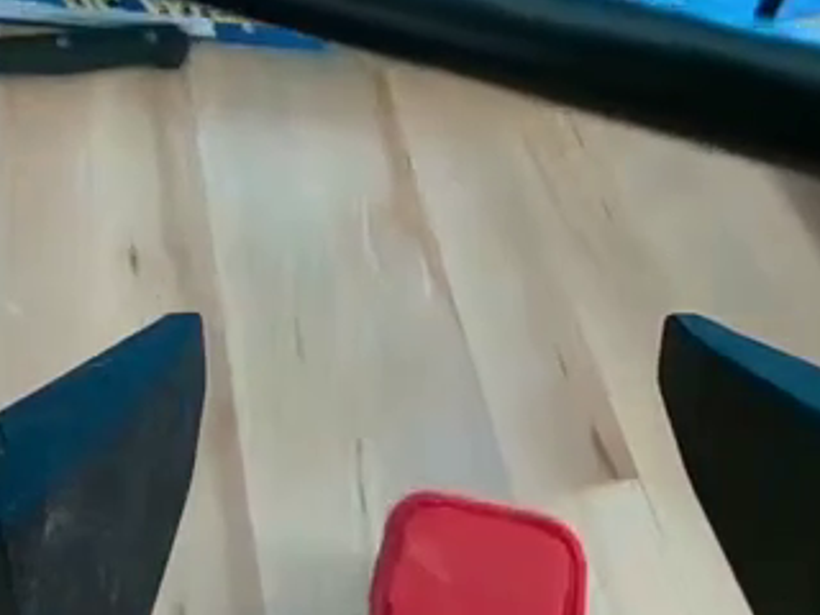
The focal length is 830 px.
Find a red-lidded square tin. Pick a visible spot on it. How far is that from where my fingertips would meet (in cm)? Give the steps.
Where the fingertips would meet: at (438, 349), depth ~ 10.9 cm
Red-lidded square tin: at (477, 567), depth ~ 18.9 cm
Ahead = object depth - fingertip depth = 18.9 - 10.9 = 8.0 cm
Right of the fingertips ~ 1.7 cm
Down from the fingertips ~ 6.3 cm
Distance = sqrt(ahead**2 + right**2 + down**2) = sqrt(8.0**2 + 1.7**2 + 6.3**2) = 10.3 cm
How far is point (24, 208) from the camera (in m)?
0.341
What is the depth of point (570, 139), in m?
0.364
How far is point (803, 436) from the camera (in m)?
0.077
